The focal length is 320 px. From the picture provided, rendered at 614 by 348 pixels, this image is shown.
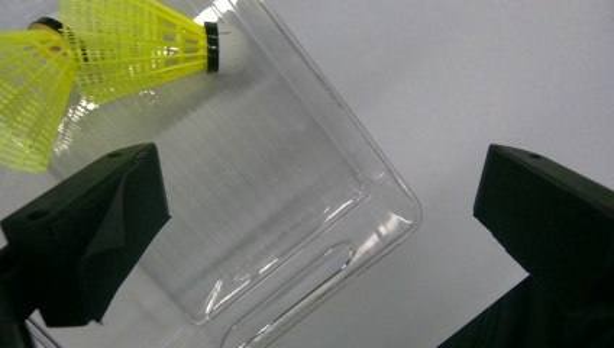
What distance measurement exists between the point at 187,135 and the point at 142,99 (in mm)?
34

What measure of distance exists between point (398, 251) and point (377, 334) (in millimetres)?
63

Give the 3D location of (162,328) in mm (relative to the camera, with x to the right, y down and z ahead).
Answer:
(-97, 103, 209)

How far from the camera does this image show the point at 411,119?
0.21 m

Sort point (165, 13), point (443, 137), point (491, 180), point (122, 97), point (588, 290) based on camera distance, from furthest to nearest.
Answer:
point (443, 137), point (122, 97), point (165, 13), point (491, 180), point (588, 290)

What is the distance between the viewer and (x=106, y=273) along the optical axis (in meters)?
0.07

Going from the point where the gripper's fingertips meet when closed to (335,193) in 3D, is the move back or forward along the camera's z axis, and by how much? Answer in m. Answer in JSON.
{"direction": "forward", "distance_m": 0.100}

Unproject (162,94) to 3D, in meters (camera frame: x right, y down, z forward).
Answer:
(-0.088, -0.048, 0.190)

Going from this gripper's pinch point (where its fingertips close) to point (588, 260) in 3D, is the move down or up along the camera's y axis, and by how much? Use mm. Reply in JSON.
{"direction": "down", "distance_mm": 22}

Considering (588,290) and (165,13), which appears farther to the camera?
(165,13)

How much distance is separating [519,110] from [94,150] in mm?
276

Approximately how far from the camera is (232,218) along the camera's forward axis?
0.668 ft

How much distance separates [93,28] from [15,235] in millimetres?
124

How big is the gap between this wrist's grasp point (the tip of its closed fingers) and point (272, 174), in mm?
99

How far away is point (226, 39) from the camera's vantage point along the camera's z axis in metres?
0.16

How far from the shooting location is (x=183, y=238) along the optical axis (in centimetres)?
20.3

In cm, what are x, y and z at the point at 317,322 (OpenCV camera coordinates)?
(0.7, 10.3, 21.9)

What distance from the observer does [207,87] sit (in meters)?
0.19

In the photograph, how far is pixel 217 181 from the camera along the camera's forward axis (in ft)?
0.66

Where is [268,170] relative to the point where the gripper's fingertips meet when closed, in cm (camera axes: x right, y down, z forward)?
(-2.9, 0.2, 9.4)

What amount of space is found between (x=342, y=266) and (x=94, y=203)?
0.18 metres

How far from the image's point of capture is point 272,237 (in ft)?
0.68

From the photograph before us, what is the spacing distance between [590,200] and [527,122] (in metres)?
0.19

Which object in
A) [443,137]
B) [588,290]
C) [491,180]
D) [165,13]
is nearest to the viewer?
[588,290]

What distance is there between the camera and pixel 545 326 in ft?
0.78

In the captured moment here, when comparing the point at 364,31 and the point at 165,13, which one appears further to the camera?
the point at 364,31

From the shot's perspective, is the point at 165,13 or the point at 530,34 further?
the point at 530,34
